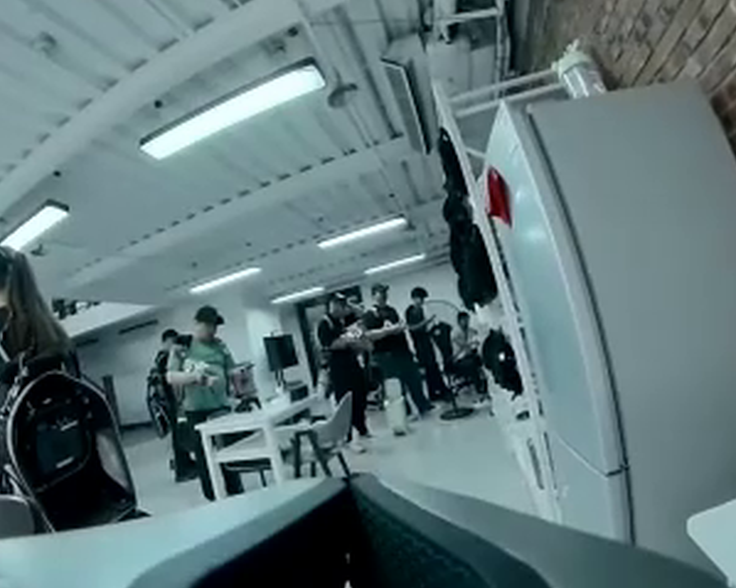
From where this photo was taken, how far away is the point at (109, 178)? ~272 centimetres
Depth reading at the point at (331, 426)? ~230 centimetres
How far does the point at (173, 200) lie from the point of view of this shot? ~342 centimetres
Less than 360 centimetres between the lens and the point at (377, 104)? yep
how far away is the point at (377, 104) from the point at (173, 200) ~222 centimetres
Depth estimate for the point at (40, 129), please. ~191 centimetres
Are the camera and the point at (331, 451) separated by more than 560 centimetres? nope
How far apart are the point at (331, 451) and the point at (109, 178) in real space, point to point? ~288 centimetres
